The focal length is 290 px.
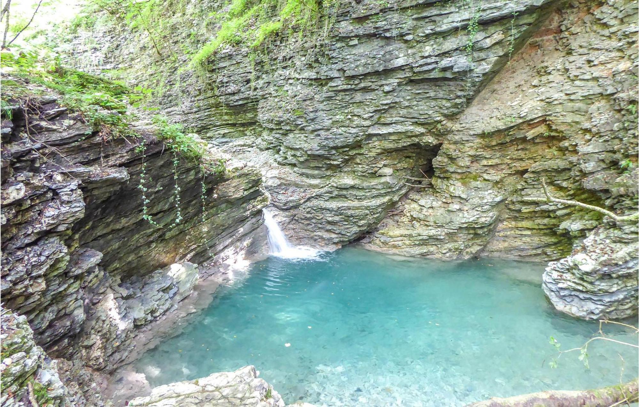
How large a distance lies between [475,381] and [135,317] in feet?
19.7

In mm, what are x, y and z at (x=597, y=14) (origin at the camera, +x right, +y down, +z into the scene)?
(6034, -4095, 6332)

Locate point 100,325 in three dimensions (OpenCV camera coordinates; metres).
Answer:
(-3.61, 2.02, 4.83)

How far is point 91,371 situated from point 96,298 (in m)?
1.12

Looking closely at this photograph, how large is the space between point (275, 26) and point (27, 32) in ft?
31.4

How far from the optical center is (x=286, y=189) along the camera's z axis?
9.65 metres

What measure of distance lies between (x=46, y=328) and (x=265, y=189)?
6.44 meters

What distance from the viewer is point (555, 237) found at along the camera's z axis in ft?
25.2

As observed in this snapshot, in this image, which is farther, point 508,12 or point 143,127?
point 508,12

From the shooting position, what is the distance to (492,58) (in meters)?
6.99

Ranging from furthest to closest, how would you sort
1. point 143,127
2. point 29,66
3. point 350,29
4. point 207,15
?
point 207,15 > point 350,29 > point 143,127 > point 29,66

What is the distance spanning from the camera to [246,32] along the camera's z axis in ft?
35.9

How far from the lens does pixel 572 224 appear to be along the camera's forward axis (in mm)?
6973

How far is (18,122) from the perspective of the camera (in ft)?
12.4

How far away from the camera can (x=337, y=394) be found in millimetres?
4453

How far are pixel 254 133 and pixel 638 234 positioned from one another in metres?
10.9

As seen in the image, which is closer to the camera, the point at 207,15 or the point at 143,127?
the point at 143,127

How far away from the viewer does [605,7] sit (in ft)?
20.5

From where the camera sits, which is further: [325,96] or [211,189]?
[325,96]

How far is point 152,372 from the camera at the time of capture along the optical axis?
15.9 ft

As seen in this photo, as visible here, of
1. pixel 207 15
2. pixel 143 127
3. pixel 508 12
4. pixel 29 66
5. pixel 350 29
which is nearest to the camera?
pixel 29 66

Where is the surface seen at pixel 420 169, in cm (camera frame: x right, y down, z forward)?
(324, -108, 939)

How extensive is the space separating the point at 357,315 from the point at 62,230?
532 cm
